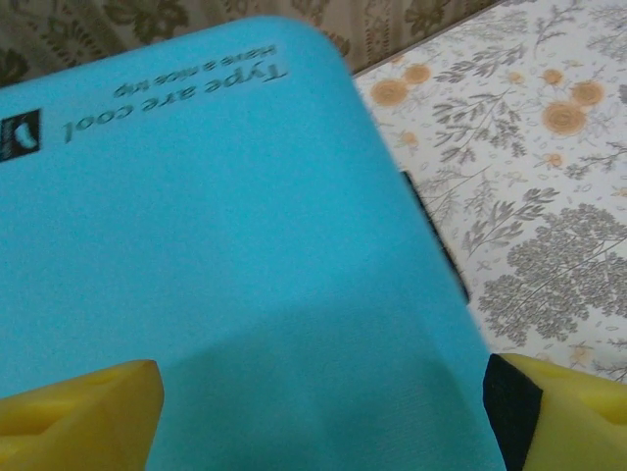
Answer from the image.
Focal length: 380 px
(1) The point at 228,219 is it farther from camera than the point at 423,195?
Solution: no
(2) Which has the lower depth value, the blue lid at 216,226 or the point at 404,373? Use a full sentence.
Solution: The blue lid at 216,226 and the point at 404,373 differ in depth, and the closer of them is the point at 404,373.
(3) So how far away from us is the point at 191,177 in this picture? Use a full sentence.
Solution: Judging by eye, the point at 191,177 is 15.4 cm from the camera.
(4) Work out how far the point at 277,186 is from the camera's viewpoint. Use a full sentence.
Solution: The camera sees the point at 277,186 at a depth of 14.8 cm.
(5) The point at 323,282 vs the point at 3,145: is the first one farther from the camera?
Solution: no
